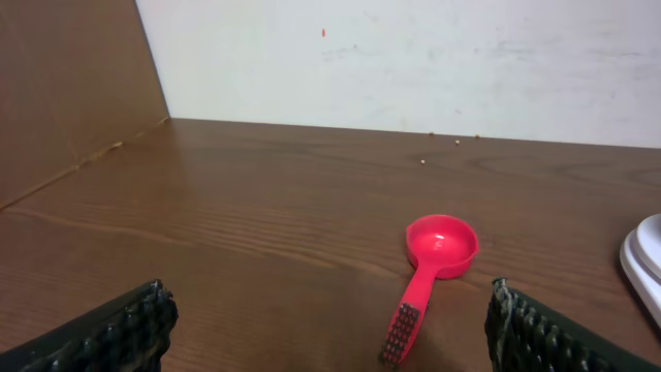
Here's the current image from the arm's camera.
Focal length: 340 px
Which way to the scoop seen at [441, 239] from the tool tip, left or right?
right
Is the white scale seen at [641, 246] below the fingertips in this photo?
no
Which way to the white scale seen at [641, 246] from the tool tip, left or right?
right
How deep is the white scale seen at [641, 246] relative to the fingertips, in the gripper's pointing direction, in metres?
0.164
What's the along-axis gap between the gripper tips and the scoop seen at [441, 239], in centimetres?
20.8
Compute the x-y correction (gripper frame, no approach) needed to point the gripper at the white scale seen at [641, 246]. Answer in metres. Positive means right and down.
0.266, 0.100
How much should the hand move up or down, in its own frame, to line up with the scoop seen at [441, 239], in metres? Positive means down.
0.123
